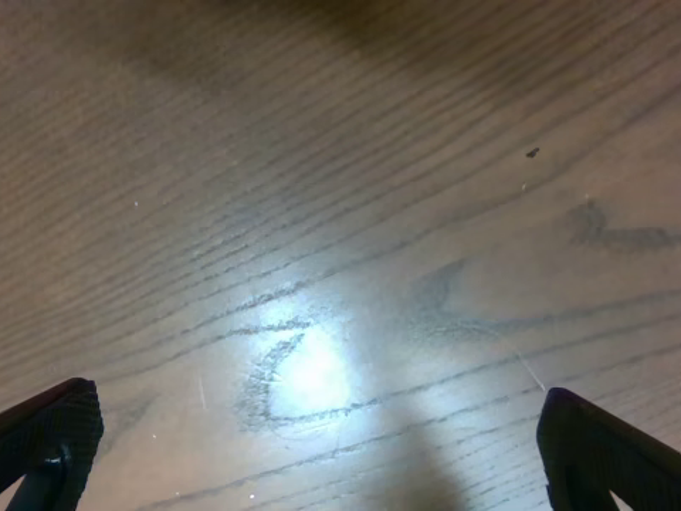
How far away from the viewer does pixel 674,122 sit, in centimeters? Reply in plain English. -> Along the camera's viewing axis, pixel 674,122 is 18.3 cm out.
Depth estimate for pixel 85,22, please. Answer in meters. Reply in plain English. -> The range from the camera to pixel 85,22 is 0.163 m.
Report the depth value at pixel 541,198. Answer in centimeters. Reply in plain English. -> The distance from the camera to pixel 541,198 is 19.1 cm.
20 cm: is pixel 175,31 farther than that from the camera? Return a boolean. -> False
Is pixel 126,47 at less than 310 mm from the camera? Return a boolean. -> True
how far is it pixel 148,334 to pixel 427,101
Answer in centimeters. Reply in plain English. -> From pixel 148,334 to pixel 427,101 it is 15.7 cm.
